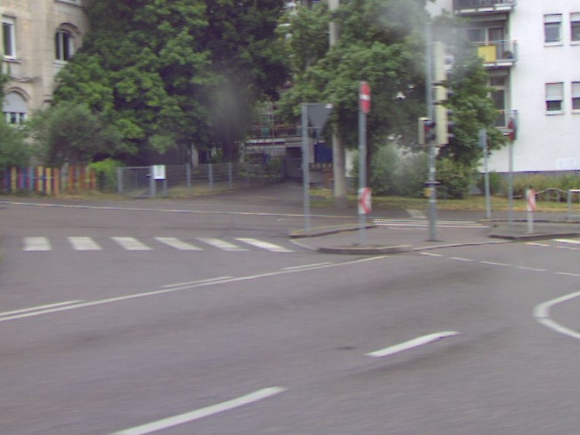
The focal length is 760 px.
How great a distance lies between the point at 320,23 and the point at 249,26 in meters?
14.5

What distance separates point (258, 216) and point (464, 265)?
11770 millimetres

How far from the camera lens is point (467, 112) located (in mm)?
31124

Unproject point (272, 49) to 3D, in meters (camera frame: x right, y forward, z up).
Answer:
(-1.08, 44.22, 9.38)

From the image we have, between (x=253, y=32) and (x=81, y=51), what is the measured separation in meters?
10.4

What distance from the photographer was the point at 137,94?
40.5 m

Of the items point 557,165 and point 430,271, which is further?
point 557,165

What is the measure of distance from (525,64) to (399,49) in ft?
55.8

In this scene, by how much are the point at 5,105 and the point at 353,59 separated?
19730mm

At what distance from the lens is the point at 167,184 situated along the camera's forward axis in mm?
40598

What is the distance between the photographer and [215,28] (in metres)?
44.1

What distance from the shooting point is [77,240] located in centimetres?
1415

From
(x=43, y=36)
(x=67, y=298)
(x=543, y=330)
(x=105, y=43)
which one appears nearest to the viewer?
(x=543, y=330)

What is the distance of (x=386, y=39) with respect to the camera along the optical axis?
33625mm

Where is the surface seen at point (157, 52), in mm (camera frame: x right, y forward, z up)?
(-7144, 40197, 8554)

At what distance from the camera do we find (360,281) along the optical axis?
10.1 metres

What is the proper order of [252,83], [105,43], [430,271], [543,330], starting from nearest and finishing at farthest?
[543,330] → [430,271] → [105,43] → [252,83]

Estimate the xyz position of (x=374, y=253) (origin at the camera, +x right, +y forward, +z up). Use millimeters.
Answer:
(1405, 13704, -593)

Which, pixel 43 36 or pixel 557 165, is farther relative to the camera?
pixel 557 165

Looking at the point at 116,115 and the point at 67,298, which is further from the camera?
the point at 116,115

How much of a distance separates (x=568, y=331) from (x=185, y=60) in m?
36.1

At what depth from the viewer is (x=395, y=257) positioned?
13.3 metres

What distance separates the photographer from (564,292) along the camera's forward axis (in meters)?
9.87
